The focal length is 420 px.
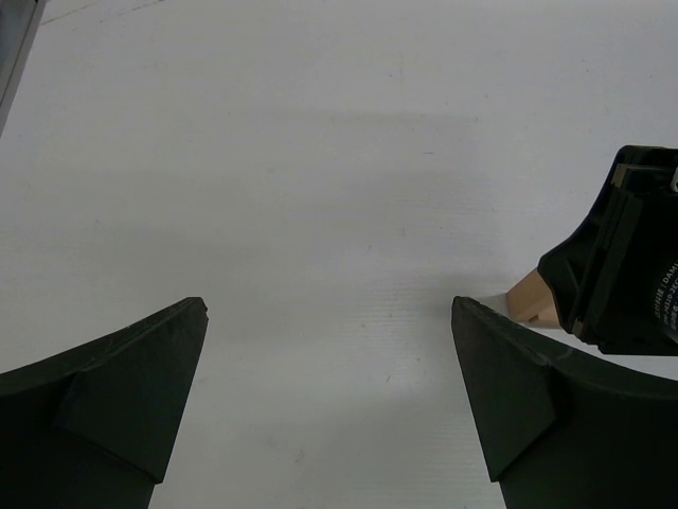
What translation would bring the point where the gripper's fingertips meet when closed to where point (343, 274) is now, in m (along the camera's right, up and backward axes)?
(0.007, 0.005, -0.200)

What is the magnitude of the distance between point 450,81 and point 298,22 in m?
0.177

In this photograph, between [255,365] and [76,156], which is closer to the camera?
[255,365]

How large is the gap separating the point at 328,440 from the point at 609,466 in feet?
0.869

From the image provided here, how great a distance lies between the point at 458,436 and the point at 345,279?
14.8 cm

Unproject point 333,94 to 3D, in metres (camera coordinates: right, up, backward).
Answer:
(-0.009, 0.166, -0.415)

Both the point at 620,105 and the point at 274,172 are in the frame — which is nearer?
the point at 274,172

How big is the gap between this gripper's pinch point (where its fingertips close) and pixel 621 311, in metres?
0.142

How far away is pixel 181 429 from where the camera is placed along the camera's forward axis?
11.83 inches

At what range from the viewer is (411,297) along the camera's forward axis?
0.346m

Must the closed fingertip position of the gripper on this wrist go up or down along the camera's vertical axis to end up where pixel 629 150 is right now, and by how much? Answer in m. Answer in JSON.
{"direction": "up", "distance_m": 0.066}

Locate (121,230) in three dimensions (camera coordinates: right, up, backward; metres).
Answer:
(-0.188, 0.025, -0.352)

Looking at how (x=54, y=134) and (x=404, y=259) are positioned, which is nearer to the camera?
(x=404, y=259)

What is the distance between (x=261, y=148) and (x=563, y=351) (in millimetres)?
345

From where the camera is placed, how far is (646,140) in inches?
16.47

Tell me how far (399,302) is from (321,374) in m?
0.086

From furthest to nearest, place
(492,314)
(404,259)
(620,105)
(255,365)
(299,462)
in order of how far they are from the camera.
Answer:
(620,105), (404,259), (255,365), (299,462), (492,314)

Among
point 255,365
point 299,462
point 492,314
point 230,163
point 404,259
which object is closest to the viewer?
point 492,314

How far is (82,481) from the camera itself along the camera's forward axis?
3.22 inches

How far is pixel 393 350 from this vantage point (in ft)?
1.081

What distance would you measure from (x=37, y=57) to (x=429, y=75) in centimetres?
39.6

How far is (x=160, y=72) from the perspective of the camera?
1.354 feet

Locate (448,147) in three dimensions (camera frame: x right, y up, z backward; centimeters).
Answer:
(10.3, 10.9, -40.1)

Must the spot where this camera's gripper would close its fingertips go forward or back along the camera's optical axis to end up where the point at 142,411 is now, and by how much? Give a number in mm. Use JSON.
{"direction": "back", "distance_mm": 44}

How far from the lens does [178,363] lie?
127 mm

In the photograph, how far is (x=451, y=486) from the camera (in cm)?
29.7

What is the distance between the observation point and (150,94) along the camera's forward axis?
0.403 m
